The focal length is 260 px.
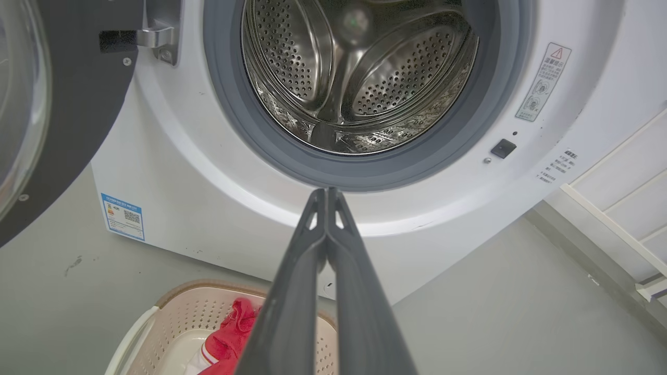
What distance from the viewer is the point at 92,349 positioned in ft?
1.232

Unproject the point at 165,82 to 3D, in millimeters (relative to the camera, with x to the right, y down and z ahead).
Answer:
(-199, -118, 303)

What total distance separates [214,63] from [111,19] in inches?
3.82

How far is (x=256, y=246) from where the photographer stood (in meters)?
0.461

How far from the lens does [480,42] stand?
0.291 metres

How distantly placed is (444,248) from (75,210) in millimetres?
714

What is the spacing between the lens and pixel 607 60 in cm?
22.9

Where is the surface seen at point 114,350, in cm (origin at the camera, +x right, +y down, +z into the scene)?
(-34.2, 27.0, 38.5)

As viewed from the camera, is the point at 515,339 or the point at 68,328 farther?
the point at 515,339

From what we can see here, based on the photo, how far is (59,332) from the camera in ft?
1.224

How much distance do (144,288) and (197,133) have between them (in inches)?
13.05

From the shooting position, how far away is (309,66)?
0.638 metres

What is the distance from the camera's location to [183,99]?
0.316 m

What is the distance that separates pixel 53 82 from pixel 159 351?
396 mm

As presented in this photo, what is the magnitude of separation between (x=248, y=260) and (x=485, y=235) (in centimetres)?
41.5

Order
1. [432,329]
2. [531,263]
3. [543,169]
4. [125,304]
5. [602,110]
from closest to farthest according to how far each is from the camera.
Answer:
[602,110] → [543,169] → [125,304] → [432,329] → [531,263]

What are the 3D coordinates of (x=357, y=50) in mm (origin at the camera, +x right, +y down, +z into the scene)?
(62, -305, 600)

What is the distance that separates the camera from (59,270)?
42.9cm

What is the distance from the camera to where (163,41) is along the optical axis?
26.0 centimetres

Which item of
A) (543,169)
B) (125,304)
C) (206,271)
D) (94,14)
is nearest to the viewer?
(94,14)

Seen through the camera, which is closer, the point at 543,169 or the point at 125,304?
the point at 543,169

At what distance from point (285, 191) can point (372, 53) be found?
413mm

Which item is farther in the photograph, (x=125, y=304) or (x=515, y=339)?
(x=515, y=339)
